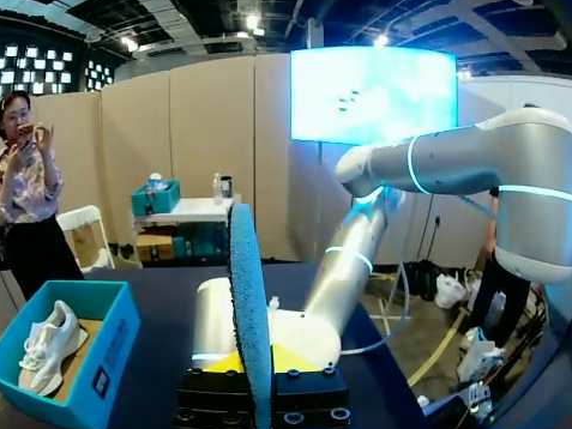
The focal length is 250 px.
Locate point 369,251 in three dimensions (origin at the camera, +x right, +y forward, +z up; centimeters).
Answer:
(15.7, 45.3, -6.5)

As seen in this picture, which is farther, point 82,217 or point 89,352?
point 82,217

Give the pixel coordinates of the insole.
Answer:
(245, 302)

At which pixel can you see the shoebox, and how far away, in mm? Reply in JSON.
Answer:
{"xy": [104, 374], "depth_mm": 322}

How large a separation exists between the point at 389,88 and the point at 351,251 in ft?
4.023

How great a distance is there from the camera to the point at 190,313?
635 millimetres

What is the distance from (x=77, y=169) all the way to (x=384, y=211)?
255.4 centimetres

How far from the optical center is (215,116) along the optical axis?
1.932m

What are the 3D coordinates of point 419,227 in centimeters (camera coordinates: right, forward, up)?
(127.9, 220.1, -8.4)

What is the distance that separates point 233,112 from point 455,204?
218.4 cm

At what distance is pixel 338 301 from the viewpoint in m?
0.378

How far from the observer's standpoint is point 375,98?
1.310m

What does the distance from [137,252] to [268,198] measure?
1117mm

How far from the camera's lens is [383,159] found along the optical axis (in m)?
0.436

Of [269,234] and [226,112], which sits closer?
[226,112]

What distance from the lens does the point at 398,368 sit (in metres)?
0.478

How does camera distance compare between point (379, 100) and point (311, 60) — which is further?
point (311, 60)

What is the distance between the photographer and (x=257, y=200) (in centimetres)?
211.2

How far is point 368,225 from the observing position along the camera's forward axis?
1.571 feet
